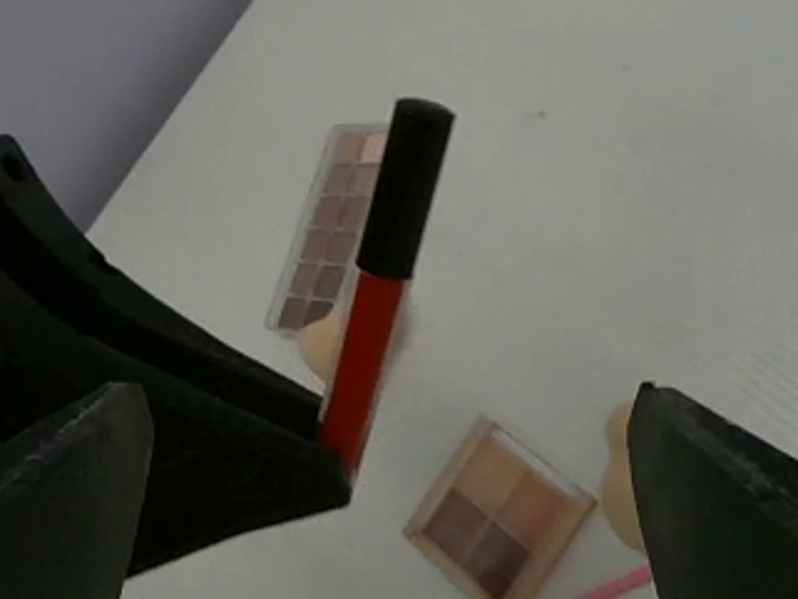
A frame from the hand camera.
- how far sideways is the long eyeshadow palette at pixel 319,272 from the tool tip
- Left: 38 millimeters
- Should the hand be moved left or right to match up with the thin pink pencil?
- Right
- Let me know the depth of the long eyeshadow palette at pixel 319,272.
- 552 millimeters
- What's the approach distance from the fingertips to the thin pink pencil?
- 76 millimeters
